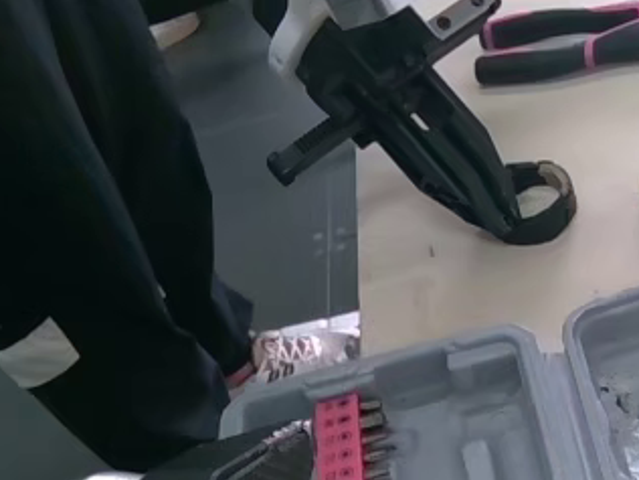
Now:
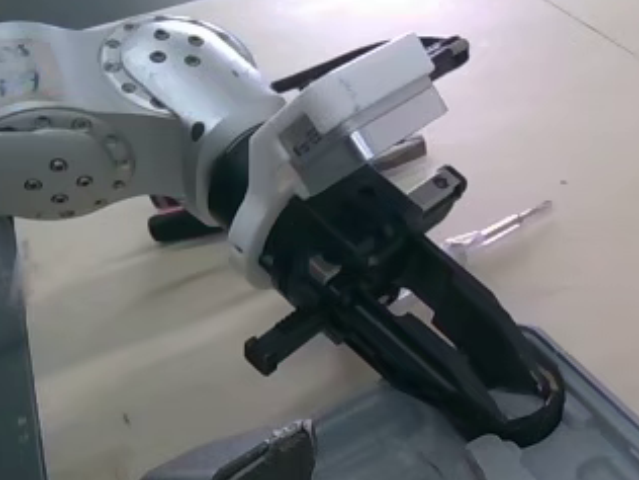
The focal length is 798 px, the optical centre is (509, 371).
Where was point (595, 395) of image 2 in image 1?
out of view
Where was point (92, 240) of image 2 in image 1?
hidden
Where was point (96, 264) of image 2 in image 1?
hidden
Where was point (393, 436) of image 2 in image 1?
out of view
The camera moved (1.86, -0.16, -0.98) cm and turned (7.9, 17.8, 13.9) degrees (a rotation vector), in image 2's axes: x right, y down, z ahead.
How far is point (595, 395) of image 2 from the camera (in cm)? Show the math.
Match in image 1: out of view, so can't triangulate
Estimated depth ≈ 30.0 cm
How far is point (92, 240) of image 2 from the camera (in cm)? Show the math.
Match in image 1: hidden, so can't triangulate
Estimated depth ≈ 42.7 cm
